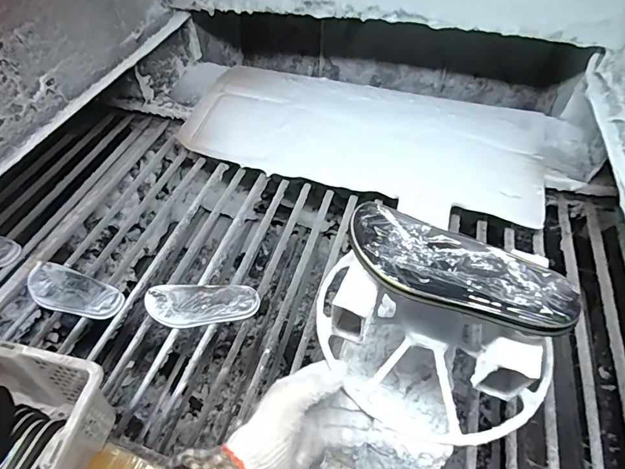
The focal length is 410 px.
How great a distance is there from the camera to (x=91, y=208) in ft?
3.602

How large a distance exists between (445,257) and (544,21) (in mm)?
931

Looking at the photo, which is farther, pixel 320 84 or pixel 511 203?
pixel 320 84

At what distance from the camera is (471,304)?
407mm

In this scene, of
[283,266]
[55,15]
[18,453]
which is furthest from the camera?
[283,266]

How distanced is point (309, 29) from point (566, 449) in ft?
5.318

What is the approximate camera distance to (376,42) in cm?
163.3

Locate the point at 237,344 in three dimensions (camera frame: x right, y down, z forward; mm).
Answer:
(-156, 223, 832)

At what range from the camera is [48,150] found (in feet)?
3.828

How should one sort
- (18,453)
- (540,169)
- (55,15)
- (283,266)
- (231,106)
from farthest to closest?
(283,266), (231,106), (540,169), (55,15), (18,453)

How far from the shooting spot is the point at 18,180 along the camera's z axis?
3.575 feet

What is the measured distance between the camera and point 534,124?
4.080 feet

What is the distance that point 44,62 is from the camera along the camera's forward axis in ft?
2.983

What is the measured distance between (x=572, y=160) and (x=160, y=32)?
4.044ft

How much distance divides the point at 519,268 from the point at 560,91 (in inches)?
53.23

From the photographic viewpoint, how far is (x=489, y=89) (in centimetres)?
167.7

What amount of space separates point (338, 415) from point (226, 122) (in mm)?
943

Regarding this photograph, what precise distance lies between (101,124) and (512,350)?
1.326 m

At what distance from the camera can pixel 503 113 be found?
50.68 inches

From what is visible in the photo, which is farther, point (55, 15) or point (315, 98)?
point (315, 98)

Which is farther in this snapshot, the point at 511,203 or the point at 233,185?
the point at 233,185

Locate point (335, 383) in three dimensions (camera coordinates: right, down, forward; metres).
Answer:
(0.023, 0.157, 0.437)

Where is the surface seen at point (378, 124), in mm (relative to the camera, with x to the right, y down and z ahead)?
(188, -318, 1207)
